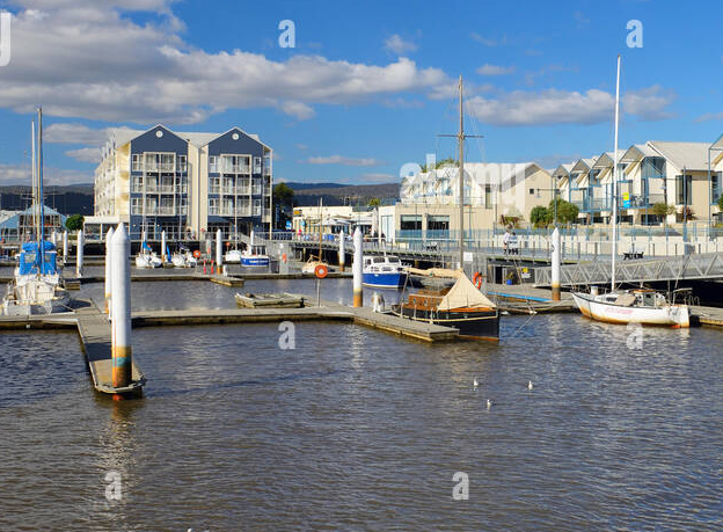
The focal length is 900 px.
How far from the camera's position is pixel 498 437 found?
17598 millimetres

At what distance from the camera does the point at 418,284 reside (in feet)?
189

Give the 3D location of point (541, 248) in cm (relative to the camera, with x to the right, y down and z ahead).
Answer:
(1178, -112, 5781)

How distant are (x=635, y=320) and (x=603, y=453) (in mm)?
20638

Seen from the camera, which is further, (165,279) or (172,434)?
(165,279)

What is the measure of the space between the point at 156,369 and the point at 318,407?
8.08m

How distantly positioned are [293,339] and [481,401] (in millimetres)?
13975

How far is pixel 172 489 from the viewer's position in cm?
1487

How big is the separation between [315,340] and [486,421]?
1553cm

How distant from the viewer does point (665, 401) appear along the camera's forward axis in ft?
68.3

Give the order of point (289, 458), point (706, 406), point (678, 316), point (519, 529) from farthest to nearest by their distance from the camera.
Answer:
point (678, 316) → point (706, 406) → point (289, 458) → point (519, 529)

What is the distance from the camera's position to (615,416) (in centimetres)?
1919

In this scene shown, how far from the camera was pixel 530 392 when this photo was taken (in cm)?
2242

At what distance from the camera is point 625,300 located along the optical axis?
3668 cm

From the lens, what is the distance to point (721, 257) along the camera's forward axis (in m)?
42.2

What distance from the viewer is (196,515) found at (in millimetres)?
13532

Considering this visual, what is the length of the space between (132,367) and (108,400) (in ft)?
4.29

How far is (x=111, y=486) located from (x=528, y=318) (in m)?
27.0

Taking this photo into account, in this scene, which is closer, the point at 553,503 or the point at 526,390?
the point at 553,503

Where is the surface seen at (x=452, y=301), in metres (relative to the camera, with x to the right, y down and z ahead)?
(3.46, 1.35, 33.82)

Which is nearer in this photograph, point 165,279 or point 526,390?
point 526,390

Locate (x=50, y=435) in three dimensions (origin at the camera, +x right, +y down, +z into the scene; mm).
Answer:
(-6184, 3390, 19050)

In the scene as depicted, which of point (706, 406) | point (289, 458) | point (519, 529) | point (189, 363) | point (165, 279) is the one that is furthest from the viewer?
point (165, 279)
